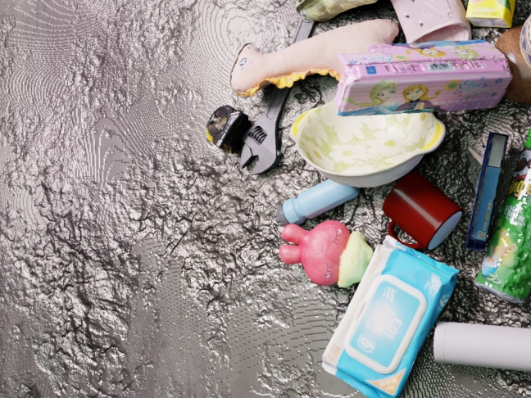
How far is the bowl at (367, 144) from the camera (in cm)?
103.0
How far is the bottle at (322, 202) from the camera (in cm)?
107.9
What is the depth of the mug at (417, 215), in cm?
101.8
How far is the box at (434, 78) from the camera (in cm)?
99.8
